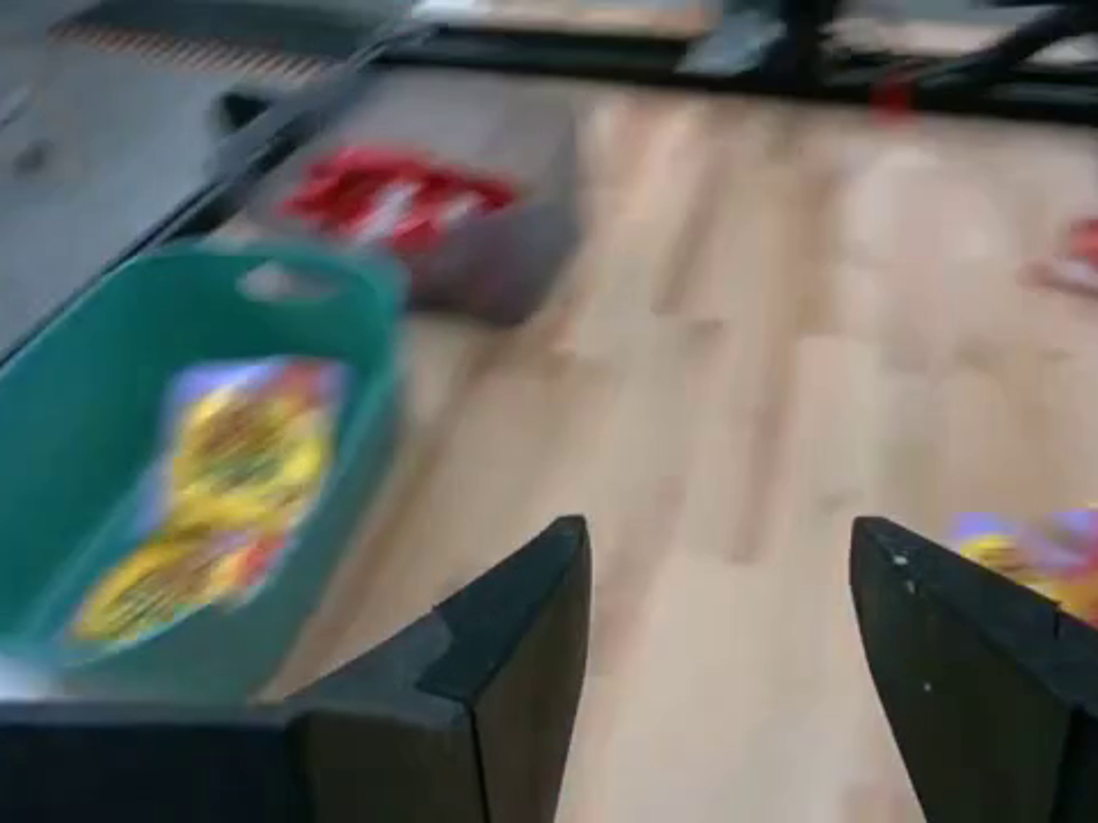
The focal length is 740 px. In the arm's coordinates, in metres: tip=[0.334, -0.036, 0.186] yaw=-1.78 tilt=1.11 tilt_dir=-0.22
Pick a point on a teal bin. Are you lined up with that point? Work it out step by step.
Teal bin: pixel (42, 453)
Spot straight below the gripper: below the image
Error right in the image ≈ -0.276 m
Error up in the image ≈ 0.148 m
Image right, in the arm's axes = (cos(yaw), sin(yaw)) = (cos(-1.78), sin(-1.78)) = (-0.208, -0.978)
Image up, in the arm's axes = (-sin(yaw), cos(yaw)) = (0.978, -0.208)
Move = error right × image right + error up × image up = -0.276 × (-0.208, -0.978) + 0.148 × (0.978, -0.208) = (0.202, 0.239) m
Target = tip + move = (0.334, -0.036) + (0.202, 0.239) = (0.536, 0.203) m
Length of the move = √(0.202² + 0.239²) = 0.313 m
Lined up (within 0.02 m)? 0.313 ≥ 0.02, so no
